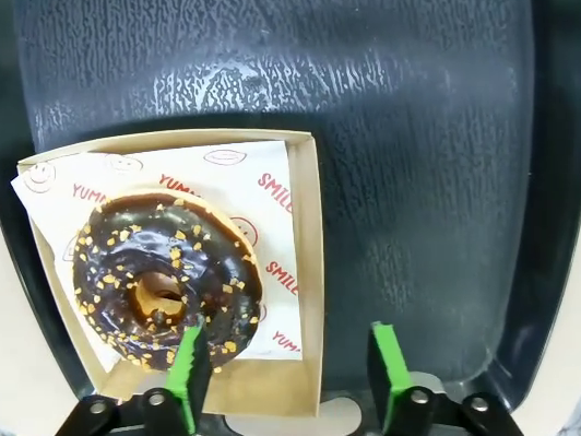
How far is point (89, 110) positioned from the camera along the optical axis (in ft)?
0.549

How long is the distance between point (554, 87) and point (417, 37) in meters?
0.065

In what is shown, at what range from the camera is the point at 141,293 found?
0.156 meters

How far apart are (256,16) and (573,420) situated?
215.8 centimetres

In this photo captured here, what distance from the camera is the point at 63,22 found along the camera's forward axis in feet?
0.497

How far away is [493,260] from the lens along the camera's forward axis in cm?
18.4

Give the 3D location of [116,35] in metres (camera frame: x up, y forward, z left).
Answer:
(0.083, 0.153, 0.077)

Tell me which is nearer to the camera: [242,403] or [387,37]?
[387,37]

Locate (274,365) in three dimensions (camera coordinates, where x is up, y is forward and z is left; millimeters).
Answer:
(-78, 199, 8)

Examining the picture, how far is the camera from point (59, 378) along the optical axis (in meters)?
0.250

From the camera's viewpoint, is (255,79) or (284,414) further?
(284,414)

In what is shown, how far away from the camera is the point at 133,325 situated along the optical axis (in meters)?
0.153

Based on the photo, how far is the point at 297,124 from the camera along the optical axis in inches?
6.50

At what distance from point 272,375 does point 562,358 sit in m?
0.195

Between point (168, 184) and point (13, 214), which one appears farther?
point (13, 214)

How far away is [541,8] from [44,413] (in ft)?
1.469

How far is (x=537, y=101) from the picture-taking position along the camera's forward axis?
0.493 feet
